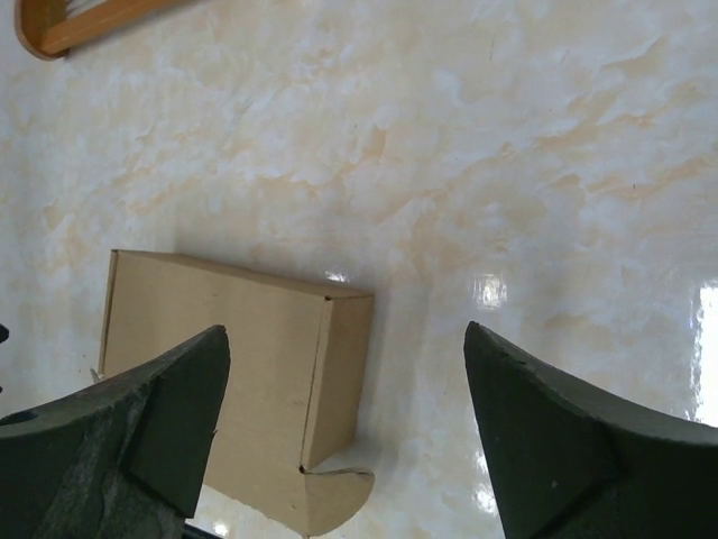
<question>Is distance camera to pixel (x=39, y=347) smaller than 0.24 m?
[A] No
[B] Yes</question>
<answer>[A] No</answer>
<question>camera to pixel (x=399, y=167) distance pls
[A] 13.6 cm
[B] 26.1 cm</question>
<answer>[B] 26.1 cm</answer>
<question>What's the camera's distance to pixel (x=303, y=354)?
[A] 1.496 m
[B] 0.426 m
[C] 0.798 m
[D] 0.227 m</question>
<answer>[D] 0.227 m</answer>
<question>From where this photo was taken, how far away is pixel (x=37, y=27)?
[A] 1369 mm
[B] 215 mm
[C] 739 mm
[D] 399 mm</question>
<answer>[D] 399 mm</answer>
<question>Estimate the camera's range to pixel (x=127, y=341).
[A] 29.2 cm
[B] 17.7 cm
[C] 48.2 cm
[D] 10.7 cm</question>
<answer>[A] 29.2 cm</answer>
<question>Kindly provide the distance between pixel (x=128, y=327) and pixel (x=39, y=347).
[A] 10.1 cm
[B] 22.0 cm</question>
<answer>[B] 22.0 cm</answer>
